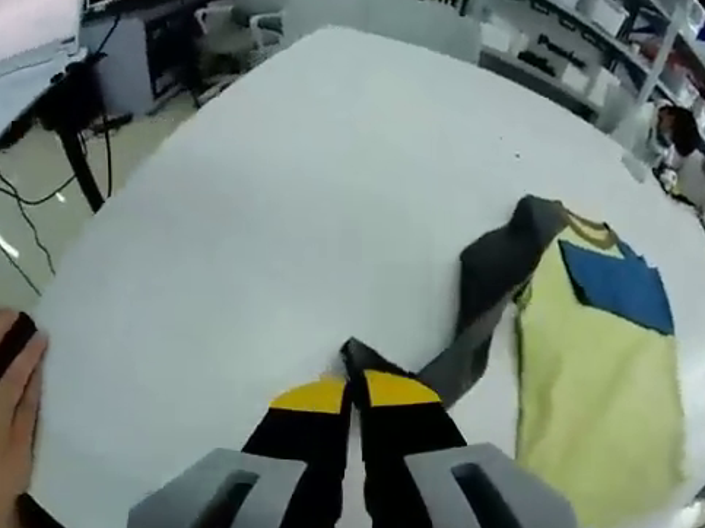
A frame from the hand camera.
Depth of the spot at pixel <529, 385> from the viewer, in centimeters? Estimated at 20.9 centimeters.
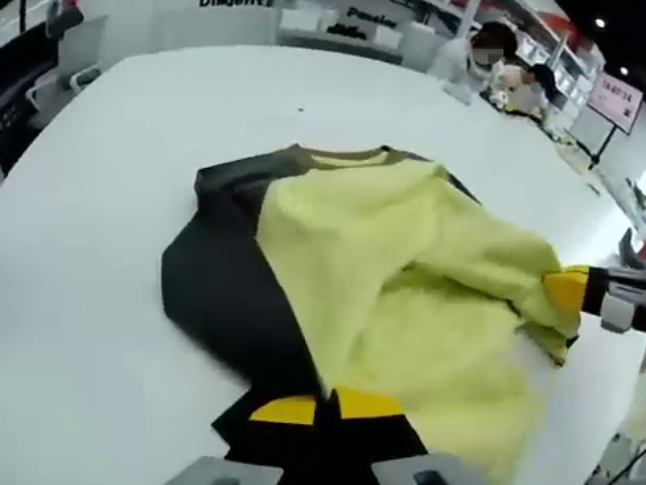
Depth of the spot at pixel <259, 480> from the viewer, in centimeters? Estimated at 4.7 centimeters.
